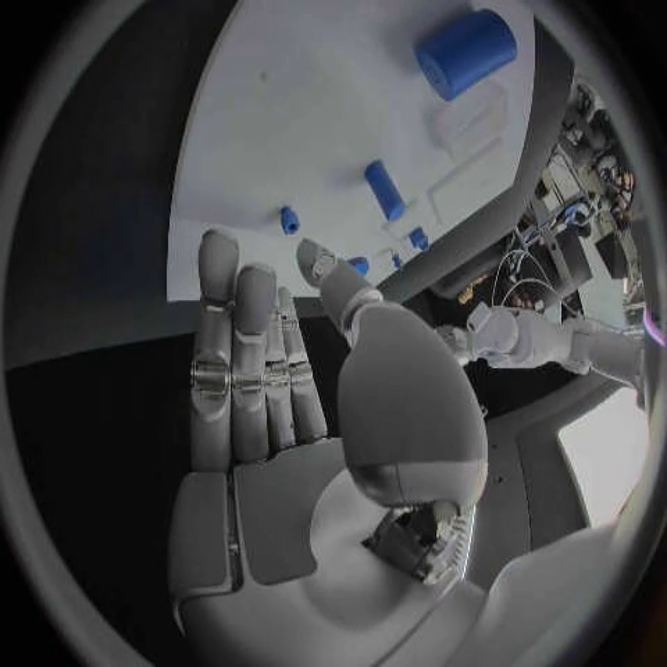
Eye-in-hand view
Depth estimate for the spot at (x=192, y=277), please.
Looks like 6.2 in.

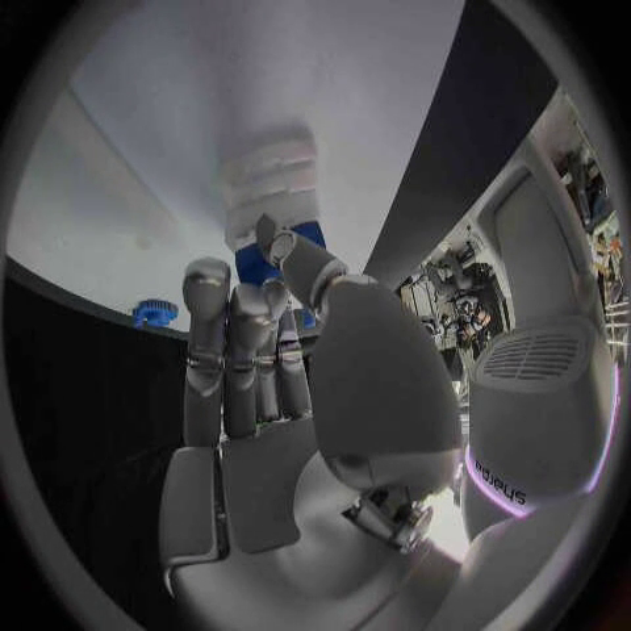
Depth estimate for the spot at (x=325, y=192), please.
Looks like 4.5 in.

